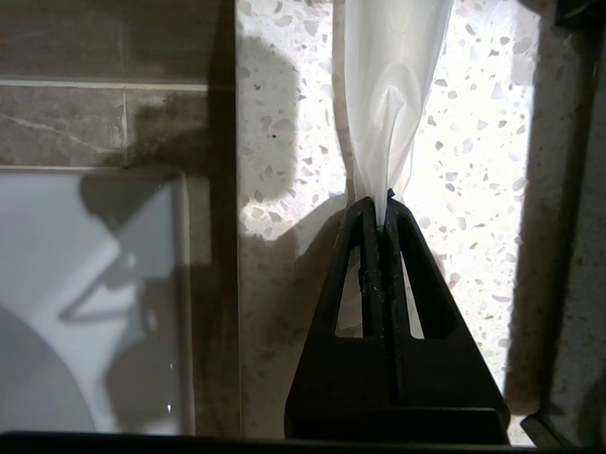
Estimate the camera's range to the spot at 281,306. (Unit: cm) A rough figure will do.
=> About 14 centimetres
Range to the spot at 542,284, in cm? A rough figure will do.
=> About 14 centimetres
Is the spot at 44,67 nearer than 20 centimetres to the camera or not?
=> No
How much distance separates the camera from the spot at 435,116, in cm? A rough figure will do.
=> About 13 centimetres
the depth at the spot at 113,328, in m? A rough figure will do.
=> About 0.38 metres
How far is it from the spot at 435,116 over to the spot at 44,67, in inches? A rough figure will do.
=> About 16 inches
